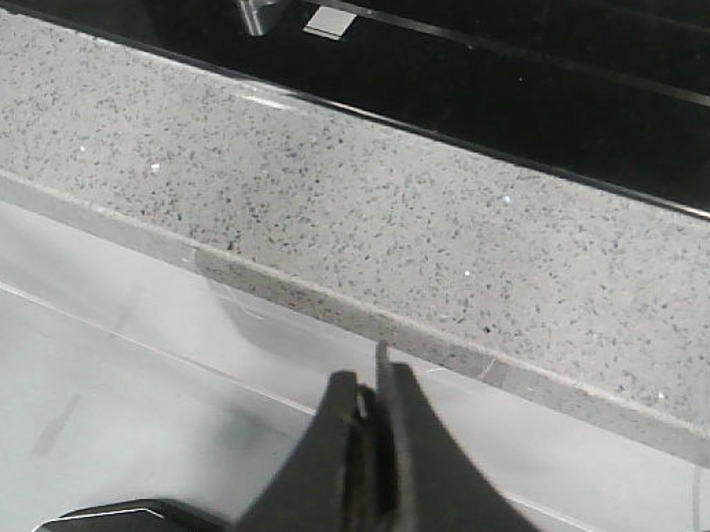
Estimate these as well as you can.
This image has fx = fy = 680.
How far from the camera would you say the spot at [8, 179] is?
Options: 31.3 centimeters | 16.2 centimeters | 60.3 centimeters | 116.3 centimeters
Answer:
31.3 centimeters
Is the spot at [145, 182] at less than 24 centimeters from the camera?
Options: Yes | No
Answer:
No
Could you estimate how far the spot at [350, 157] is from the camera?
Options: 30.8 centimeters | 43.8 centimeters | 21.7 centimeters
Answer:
30.8 centimeters
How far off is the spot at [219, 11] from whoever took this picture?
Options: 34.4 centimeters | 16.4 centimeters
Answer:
34.4 centimeters
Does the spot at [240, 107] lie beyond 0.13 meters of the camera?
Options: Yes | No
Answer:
Yes
